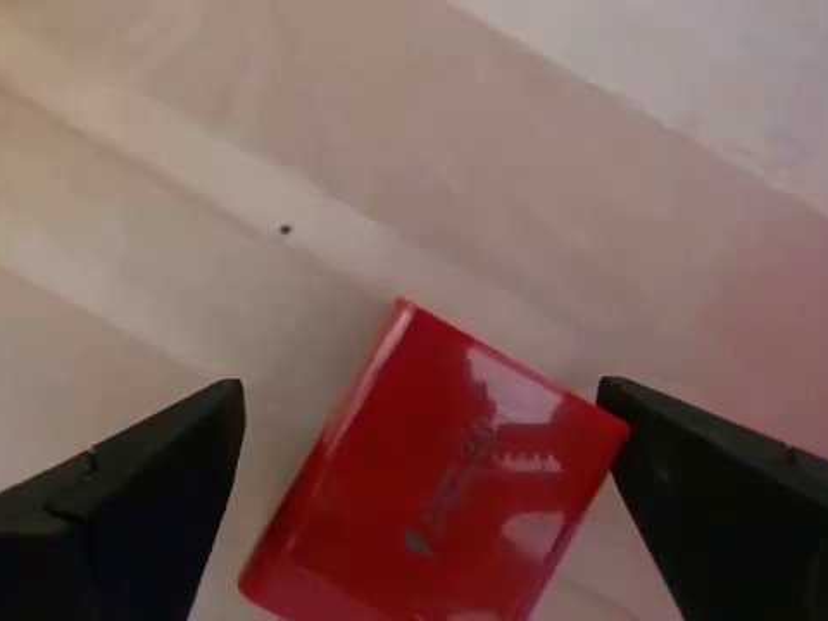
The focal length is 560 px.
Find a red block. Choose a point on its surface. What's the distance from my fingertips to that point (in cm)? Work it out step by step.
Where the fingertips would meet: pixel (430, 405), depth ~ 10.9 cm
Red block: pixel (425, 523), depth ~ 8.7 cm
Forward = object depth - fingertip depth = 8.7 - 10.9 = -2.2 cm
Right of the fingertips ~ -0.3 cm
Down from the fingertips ~ 1.4 cm
Straight-line distance = sqrt(forward**2 + right**2 + down**2) = sqrt((-2.2)**2 + (-0.3)**2 + 1.4**2) = 2.6 cm
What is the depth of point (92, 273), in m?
0.113
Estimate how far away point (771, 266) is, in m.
0.116
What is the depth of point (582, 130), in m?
0.115
